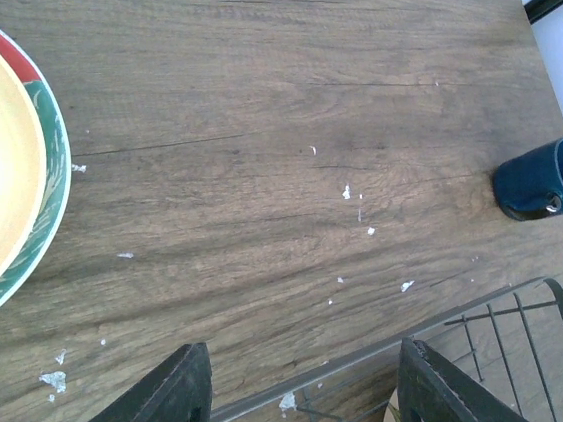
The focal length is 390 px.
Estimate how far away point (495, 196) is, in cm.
50.6
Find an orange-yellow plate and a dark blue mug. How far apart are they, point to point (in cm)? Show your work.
Orange-yellow plate: pixel (12, 163), depth ≈ 22.6 cm
Dark blue mug: pixel (550, 181), depth ≈ 43.8 cm
Difference across the image ≈ 45.0 cm
Depth difference = 43.8 - 22.6 = 21.2 cm
Distance = sqrt(difference across the image^2 + depth difference^2) = sqrt(45.0^2 + 21.2^2) = 49.7 cm
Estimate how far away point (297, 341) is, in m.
0.325
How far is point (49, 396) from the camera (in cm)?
23.6
